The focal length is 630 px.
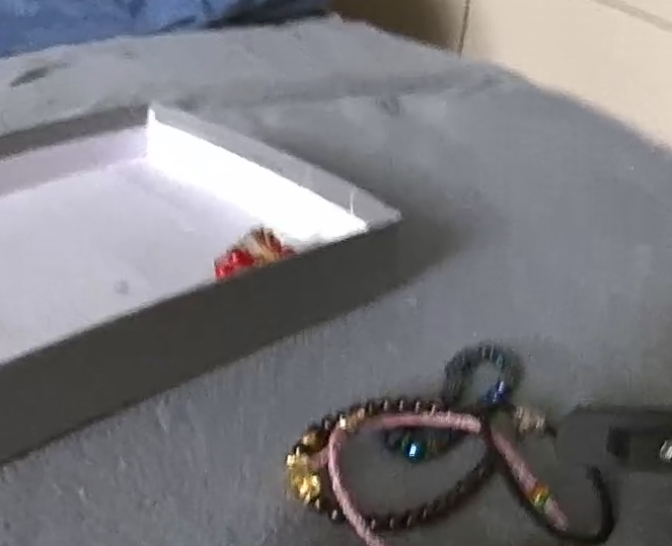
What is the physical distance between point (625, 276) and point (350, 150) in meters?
0.208

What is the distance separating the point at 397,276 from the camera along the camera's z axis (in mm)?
296

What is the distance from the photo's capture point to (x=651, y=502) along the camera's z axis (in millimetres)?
193

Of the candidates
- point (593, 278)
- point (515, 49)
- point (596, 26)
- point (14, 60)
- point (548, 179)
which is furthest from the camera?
point (515, 49)

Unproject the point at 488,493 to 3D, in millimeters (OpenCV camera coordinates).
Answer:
(50, 66, 184)

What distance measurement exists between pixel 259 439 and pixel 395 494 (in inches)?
1.80

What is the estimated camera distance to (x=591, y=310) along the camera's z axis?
0.307 meters

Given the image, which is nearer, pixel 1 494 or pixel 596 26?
pixel 1 494

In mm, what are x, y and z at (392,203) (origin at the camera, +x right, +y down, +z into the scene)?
(35, -42, 374)

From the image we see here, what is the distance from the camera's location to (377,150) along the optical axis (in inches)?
18.15

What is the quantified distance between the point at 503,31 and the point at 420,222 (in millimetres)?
1320

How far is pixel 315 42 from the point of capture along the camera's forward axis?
0.885 m

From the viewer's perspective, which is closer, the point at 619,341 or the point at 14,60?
the point at 619,341

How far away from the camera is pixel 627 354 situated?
0.912 ft

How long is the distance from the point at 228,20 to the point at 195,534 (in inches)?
37.24

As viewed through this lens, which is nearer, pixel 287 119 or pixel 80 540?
pixel 80 540

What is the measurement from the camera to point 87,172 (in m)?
0.341

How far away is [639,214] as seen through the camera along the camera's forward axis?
46.7cm

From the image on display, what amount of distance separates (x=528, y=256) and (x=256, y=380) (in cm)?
19.7

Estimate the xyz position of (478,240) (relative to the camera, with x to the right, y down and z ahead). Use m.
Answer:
(0.081, -0.021, 0.350)

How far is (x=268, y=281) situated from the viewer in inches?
8.29

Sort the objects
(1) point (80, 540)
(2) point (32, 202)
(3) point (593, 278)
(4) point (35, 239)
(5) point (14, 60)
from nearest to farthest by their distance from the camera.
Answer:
1. (1) point (80, 540)
2. (4) point (35, 239)
3. (2) point (32, 202)
4. (3) point (593, 278)
5. (5) point (14, 60)

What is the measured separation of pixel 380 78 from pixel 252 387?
574 mm
